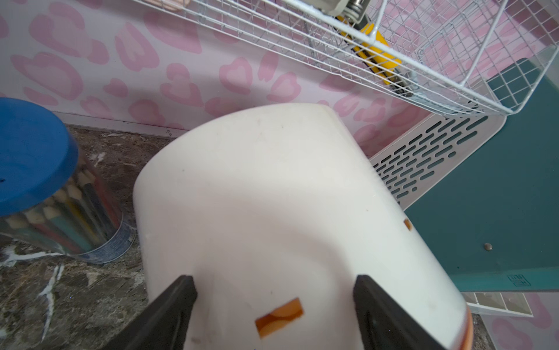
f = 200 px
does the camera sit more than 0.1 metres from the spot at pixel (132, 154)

yes

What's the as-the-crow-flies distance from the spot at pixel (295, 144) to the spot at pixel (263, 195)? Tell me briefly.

Estimated: 0.040 metres.

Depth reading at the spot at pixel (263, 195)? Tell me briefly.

0.107 metres or so.

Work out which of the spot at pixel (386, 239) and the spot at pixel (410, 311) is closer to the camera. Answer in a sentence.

Pretty sure it's the spot at pixel (410, 311).

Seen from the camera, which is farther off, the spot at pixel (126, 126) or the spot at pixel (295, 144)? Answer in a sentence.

I'd go with the spot at pixel (126, 126).

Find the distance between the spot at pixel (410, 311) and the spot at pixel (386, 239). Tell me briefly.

Around 0.034 metres, point to point.

